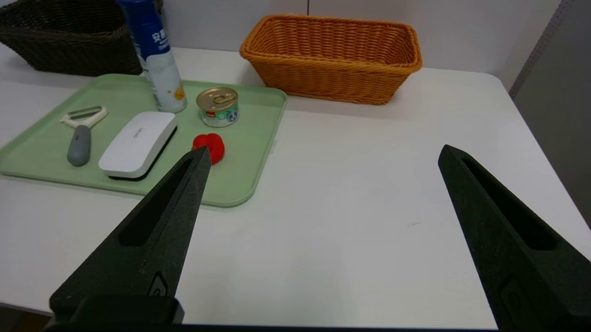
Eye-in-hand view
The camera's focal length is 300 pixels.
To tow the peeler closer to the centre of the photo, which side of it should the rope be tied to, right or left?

right

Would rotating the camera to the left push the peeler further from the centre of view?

no

